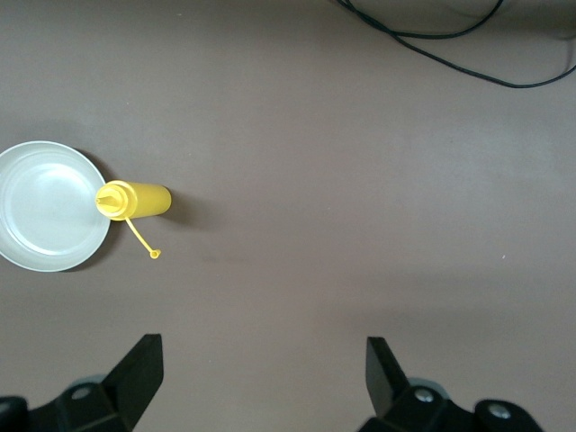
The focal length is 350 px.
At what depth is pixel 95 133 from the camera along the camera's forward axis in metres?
0.541

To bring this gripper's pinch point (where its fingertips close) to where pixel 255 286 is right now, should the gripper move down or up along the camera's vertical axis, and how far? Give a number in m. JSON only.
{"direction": "down", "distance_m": 0.052}

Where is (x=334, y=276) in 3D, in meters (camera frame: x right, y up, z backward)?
(0.071, -0.096, -0.563)

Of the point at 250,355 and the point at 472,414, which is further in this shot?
the point at 250,355

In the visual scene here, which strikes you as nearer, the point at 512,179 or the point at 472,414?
the point at 472,414

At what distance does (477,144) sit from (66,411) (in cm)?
60.7

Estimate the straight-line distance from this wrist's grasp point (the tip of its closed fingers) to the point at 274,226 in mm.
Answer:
395

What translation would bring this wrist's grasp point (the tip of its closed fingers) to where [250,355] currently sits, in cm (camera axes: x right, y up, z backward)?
(-5.4, -16.6, -40.7)

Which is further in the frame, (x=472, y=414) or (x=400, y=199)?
(x=400, y=199)

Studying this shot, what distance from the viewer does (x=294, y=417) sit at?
579mm

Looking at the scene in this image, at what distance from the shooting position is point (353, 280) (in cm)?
56.4

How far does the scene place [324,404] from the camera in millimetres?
579

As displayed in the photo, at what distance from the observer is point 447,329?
1.881 ft

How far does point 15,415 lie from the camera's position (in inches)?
3.79

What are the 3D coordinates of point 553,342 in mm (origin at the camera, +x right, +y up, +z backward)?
(440, -210, -578)

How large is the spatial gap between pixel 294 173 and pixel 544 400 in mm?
570

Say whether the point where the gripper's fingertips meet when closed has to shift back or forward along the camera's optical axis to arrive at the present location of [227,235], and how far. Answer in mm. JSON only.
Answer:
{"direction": "forward", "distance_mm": 392}

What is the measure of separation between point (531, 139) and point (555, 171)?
6.6cm

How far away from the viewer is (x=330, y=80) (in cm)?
54.1

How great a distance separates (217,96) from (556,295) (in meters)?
0.641

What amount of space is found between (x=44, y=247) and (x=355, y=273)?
0.495 meters

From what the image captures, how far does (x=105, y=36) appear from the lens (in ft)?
1.740

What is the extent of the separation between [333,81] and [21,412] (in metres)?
0.536

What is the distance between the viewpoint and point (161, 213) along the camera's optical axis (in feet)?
1.805

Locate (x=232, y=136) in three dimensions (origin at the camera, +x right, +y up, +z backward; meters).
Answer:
(-0.090, 0.127, -0.544)
